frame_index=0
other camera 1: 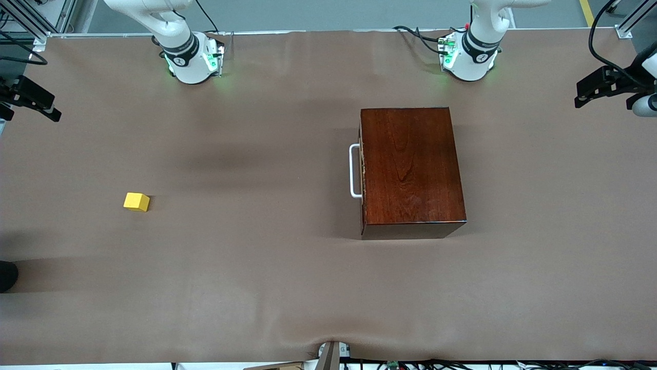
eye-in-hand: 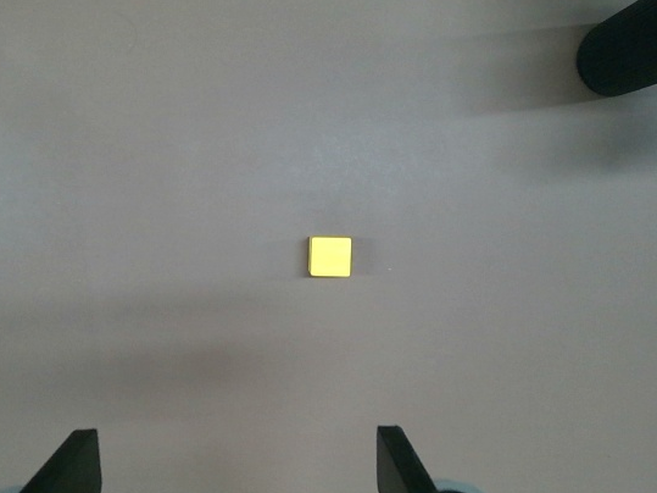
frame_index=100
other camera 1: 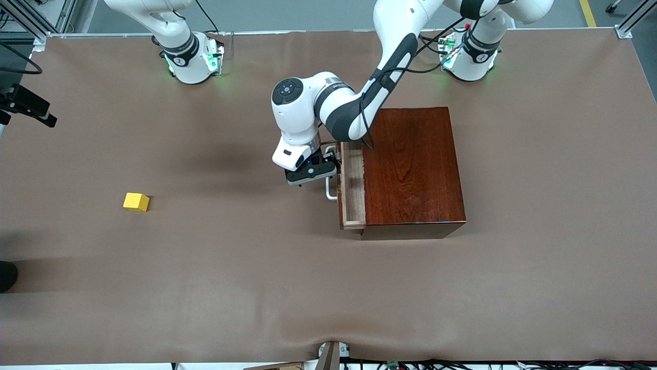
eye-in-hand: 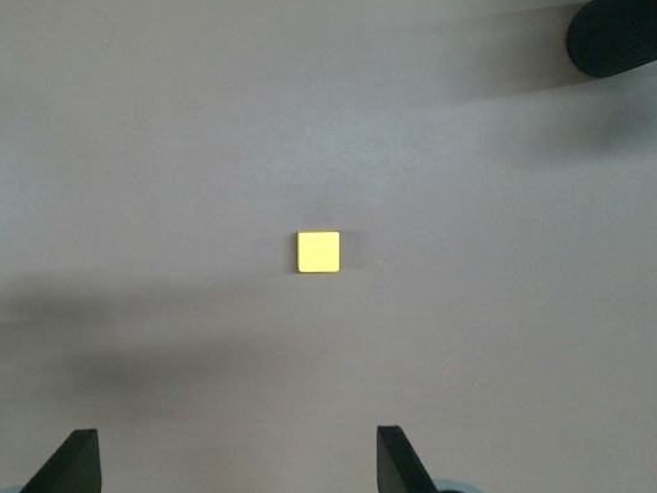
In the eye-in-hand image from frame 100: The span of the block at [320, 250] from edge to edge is 59 mm.
